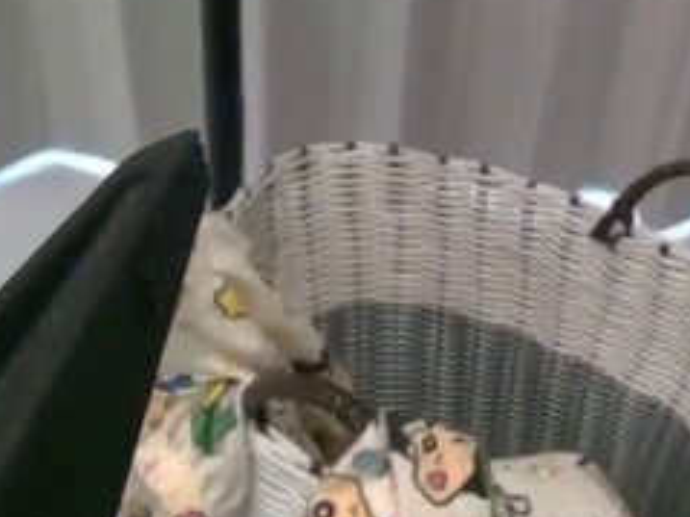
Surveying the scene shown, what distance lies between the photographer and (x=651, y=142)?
1347mm

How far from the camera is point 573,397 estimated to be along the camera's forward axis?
759 mm

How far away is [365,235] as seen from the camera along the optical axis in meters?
0.766

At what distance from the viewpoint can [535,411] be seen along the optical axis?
2.608 ft

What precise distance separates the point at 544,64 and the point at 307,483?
0.933 m

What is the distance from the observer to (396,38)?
4.025 feet

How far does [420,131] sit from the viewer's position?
4.348ft

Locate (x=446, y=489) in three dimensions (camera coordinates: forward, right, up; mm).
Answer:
(343, 38, -83)

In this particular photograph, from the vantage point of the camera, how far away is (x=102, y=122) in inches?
55.43

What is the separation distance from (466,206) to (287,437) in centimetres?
31.4

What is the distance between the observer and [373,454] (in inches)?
14.73

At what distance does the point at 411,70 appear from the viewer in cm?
125.0

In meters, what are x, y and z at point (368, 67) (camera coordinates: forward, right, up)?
(1.281, 0.034, 0.264)

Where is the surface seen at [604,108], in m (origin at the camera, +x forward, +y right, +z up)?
(1.328, 0.384, 0.221)
